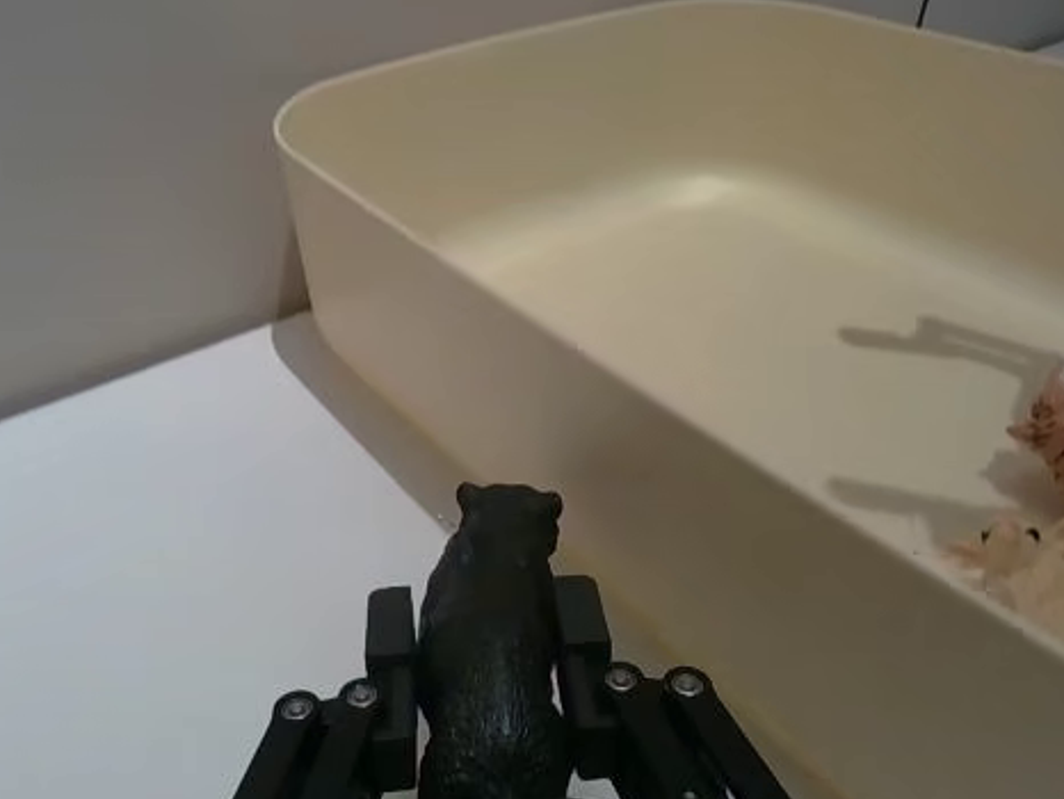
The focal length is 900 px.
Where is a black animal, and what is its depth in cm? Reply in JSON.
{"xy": [487, 626], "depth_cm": 15.9}
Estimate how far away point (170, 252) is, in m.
0.295
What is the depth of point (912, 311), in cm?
32.9
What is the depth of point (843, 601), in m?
0.148
